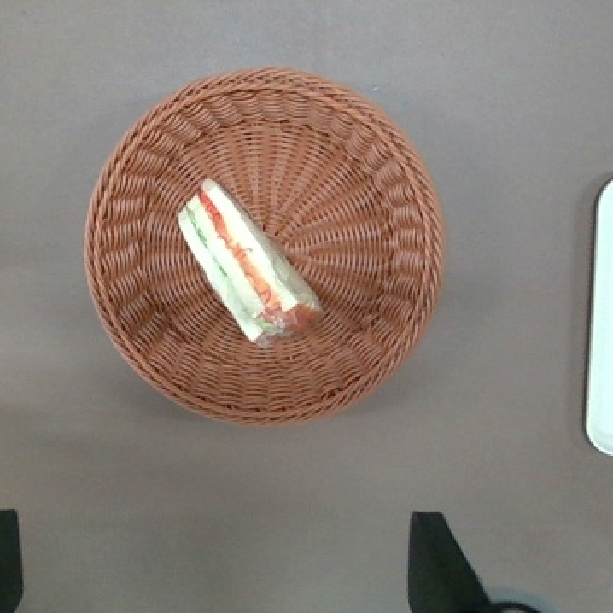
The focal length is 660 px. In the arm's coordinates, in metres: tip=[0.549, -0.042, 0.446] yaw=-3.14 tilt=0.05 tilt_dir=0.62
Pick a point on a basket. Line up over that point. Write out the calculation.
Basket: at (128, 284)
Spot straight below the gripper: (268, 294)
Offset right in the image: about -0.125 m
Offset up in the image: about -0.007 m
Image right, in the arm's axes = (cos(yaw), sin(yaw)) = (cos(-3.14), sin(-3.14)) = (-1.000, -0.002)
Image up, in the arm's axes = (-sin(yaw), cos(yaw)) = (0.002, -1.000)
Move = offset right * image right + offset up * image up = -0.125 * (-1.000, -0.002) + (-0.007) * (0.002, -1.000) = (0.125, 0.007) m
New position = tip + move = (0.549, -0.042) + (0.125, 0.007) = (0.674, -0.035) m
Length of the move = sqrt(0.125^2 + 0.007^2) = 0.125 m
Lined up already (within 0.02 m)? 0.125 >= 0.02, so no
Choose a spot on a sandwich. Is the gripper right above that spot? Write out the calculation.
Sandwich: at (248, 262)
Spot straight below the gripper: (268, 294)
Offset right in the image: about -0.016 m
Offset up in the image: about 0.021 m
Image right, in the arm's axes = (cos(yaw), sin(yaw)) = (cos(-3.14), sin(-3.14)) = (-1.000, -0.002)
Image up, in the arm's axes = (-sin(yaw), cos(yaw)) = (0.002, -1.000)
Move = offset right * image right + offset up * image up = -0.016 * (-1.000, -0.002) + 0.021 * (0.002, -1.000) = (0.016, -0.021) m
New position = tip + move = (0.549, -0.042) + (0.016, -0.021) = (0.565, -0.063) m
Length of the move = sqrt(0.016^2 + (-0.021)^2) = 0.026 m
Lined up (within 0.02 m)? 0.026 >= 0.02, so no
